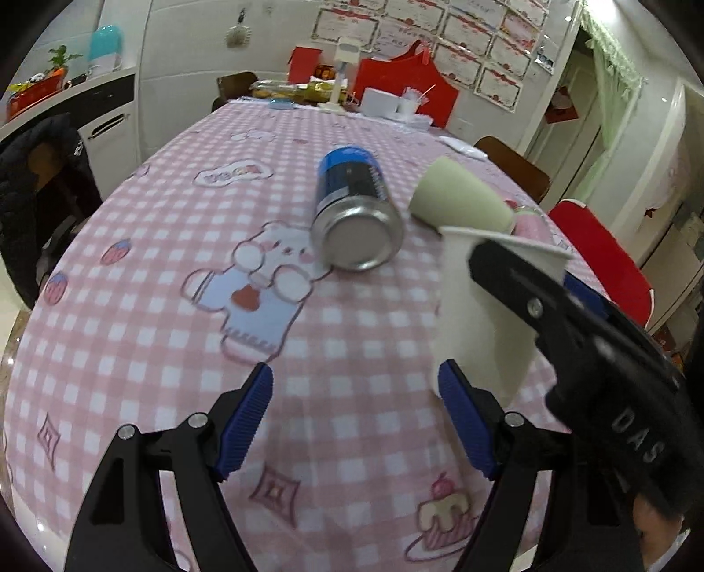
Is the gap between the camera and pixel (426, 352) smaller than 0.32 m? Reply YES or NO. YES
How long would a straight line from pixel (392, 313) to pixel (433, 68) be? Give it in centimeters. 110.7 cm
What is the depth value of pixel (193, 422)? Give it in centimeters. 6.9 cm
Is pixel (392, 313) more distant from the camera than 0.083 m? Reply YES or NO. YES
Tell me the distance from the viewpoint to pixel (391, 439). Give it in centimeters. 13.3 cm
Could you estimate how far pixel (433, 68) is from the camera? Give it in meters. 0.763 m
